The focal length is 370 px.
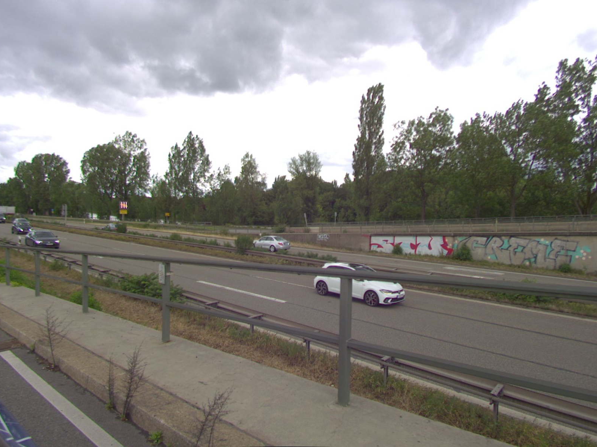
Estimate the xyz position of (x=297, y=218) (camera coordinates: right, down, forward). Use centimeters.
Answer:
(-27, -97, 7118)

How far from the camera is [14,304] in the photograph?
7145 millimetres

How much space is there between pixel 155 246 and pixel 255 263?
565 inches

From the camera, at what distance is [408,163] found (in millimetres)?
40887

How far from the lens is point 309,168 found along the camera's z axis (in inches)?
2352

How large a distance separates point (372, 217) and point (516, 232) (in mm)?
25085

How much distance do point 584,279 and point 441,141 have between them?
2045cm

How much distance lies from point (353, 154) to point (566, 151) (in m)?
26.0

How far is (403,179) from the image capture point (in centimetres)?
4172

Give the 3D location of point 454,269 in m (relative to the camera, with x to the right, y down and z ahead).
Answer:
(11.79, 3.36, 28.55)

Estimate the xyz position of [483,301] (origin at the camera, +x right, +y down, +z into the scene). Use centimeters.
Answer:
(824, 338, 1689)

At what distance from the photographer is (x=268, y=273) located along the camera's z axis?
2293 cm

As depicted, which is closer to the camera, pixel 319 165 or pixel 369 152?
pixel 369 152

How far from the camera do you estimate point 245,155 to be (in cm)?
7486

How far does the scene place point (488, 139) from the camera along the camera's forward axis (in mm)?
34432

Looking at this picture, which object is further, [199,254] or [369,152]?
[369,152]

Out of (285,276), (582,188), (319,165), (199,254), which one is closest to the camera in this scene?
(285,276)

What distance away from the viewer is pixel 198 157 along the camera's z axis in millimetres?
78517

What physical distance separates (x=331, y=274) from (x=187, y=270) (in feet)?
34.4

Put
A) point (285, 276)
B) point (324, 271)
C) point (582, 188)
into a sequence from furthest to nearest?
point (582, 188) → point (285, 276) → point (324, 271)

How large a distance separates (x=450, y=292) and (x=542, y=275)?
41.6ft

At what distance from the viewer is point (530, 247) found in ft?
95.0

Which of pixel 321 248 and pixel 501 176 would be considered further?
pixel 321 248
